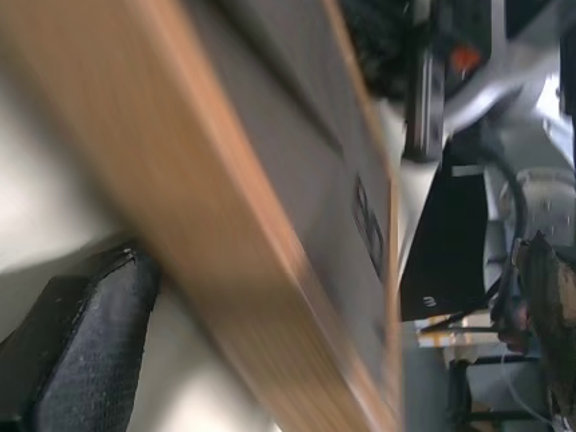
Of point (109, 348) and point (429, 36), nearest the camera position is point (109, 348).
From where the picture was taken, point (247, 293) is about 8.8 centimetres away.
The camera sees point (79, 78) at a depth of 6.7 centimetres.
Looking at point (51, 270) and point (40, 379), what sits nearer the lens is point (40, 379).
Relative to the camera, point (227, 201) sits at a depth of 7.6 centimetres.
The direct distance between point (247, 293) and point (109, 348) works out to 2.3 centimetres.
